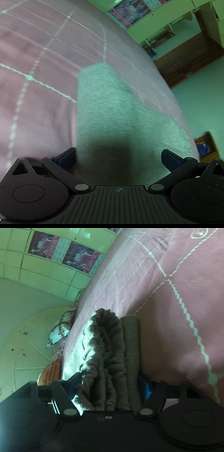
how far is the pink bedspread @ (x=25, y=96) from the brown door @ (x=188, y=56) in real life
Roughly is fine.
approximately 3052 mm

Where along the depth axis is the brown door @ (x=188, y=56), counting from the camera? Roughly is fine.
approximately 2298 mm

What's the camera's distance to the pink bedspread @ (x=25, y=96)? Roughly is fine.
approximately 112 mm

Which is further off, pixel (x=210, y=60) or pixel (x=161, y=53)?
pixel (x=161, y=53)

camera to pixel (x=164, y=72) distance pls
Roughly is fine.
approximately 2663 mm

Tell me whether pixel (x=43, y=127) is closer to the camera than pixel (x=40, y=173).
no

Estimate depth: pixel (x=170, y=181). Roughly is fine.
approximately 62 mm

